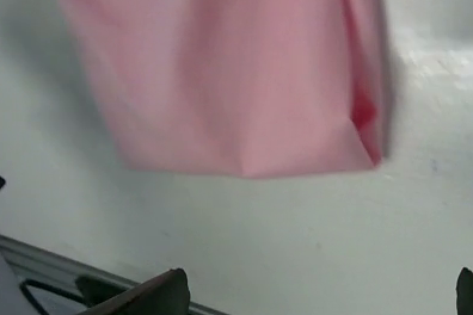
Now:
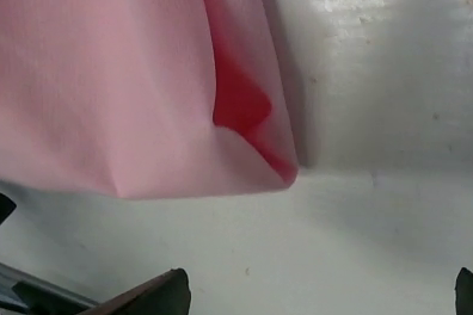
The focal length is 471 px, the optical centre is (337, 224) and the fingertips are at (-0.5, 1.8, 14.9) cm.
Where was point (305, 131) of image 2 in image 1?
[388, 131]
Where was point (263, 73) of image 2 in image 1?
[373, 88]
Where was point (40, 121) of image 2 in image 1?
[206, 117]
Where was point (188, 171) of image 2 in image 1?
[321, 153]
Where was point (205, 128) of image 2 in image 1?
[343, 121]
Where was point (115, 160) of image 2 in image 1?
[250, 145]
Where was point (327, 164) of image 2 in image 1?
[400, 154]
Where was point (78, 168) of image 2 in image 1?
[222, 155]
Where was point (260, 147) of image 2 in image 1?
[364, 139]
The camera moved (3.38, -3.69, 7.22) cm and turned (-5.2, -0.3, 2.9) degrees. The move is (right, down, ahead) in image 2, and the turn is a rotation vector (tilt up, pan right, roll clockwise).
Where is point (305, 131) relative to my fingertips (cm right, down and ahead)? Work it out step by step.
Match in image 1: (388, 131)
Lens distortion: small
With the camera's turn undone = (388, 131) rotated by (5.2, 0.3, -2.9) degrees = (386, 83)
Shift in x = 386 − 305 = 81 px
Pixels from centre = 386 − 337 = 49 px
Depth = (focal length × move right − pixels from centre × move ahead) / shift = (471 × 3.38 − 49 × 7.22) / 81 = (1591.98 − 353.78) / 81 = 1238.2 / 81 = 15.3 cm
Right of the camera = (x − centre x) × depth / focal length = (305 − 337) × 15.3 / 471 = -1.0 cm
Down from the camera = (y − centre y) × depth / focal length = (131 − 224) × 15.3 / 471 = -3.0 cm
From the fingertips = (right, down, depth) − fingertips = (-1.0, -3.0, 15.3) − (-0.5, 1.8, 14.9) = (-0.5, -4.8, 0.4) cm
Would closing now pinch that exact spot? no
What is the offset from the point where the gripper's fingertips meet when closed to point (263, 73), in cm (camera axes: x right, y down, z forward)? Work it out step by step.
Match in image 1: (373, 88)
Lens distortion: small
With the camera's turn undone = (373, 88) rotated by (5.2, 0.3, -2.9) degrees = (368, 38)
Shift in x = 368 − 263 = 105 px
Pixels from centre = 368 − 337 = 31 px
Depth = (focal length × move right − pixels from centre × move ahead) / shift = (471 × 3.38 − 31 × 7.22) / 105 = (1591.98 − 223.82) / 105 = 1368.16 / 105 = 13.0 cm
Right of the camera = (x − centre x) × depth / focal length = (263 − 337) × 13.0 / 471 = -2.0 cm
Down from the camera = (y − centre y) × depth / focal length = (73 − 224) × 13.0 / 471 = -4.2 cm
From the fingertips = (right, down, depth) − fingertips = (-2.0, -4.2, 13.0) − (-0.5, 1.8, 14.9) = (-1.5, -6.0, -1.9) cm
Would closing now pinch that exact spot? no
